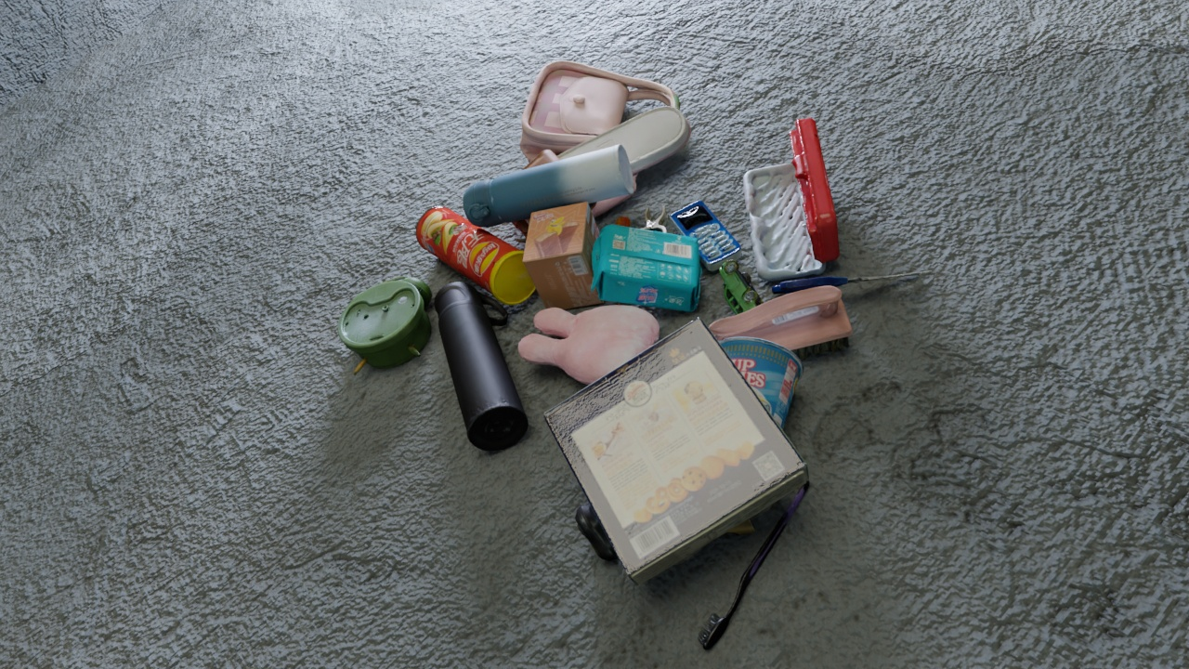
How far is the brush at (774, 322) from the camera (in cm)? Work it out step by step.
Edges: (715, 338), (845, 306)
Physical size across the view ≈ 14.2 cm
Size in the image = sqrt((845 - 715)^2 + (338 - 306)^2) = 134 px
Focal length ≈ 850 px
Depth = focal length * physical size / size in the image = 850 * 14.2 / 134 = 90.1 cm
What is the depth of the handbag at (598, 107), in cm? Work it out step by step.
Edges: (521, 151), (674, 92)
Physical size across the view ≈ 24.9 cm
Size in the image = sqrt((674 - 521)^2 + (151 - 92)^2) = 164 px
Depth = focal length * physical size / size in the image = 850 * 24.9 / 164 = 129.1 cm
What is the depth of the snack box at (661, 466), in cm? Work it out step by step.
Edges: (588, 500), (759, 397)
Physical size across the view ≈ 18.3 cm
Size in the image = sqrt((759 - 588)^2 + (500 - 397)^2) = 200 px
Depth = focal length * physical size / size in the image = 850 * 18.3 / 200 = 77.8 cm
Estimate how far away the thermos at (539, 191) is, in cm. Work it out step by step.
Edges: (464, 211), (631, 167)
Physical size across the view ≈ 22.1 cm
Size in the image = sqrt((631 - 464)^2 + (211 - 167)^2) = 173 px
Depth = focal length * physical size / size in the image = 850 * 22.1 / 173 = 108.6 cm
